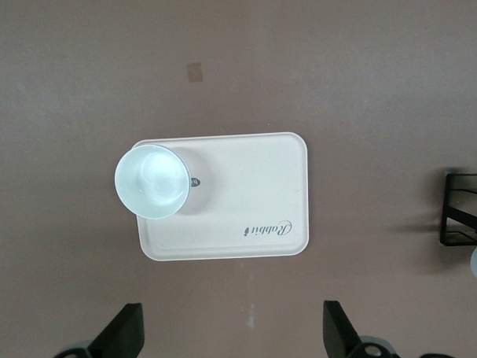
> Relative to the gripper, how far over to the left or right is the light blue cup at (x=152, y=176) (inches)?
6 inches left
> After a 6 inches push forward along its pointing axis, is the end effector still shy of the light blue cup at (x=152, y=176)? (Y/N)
Y
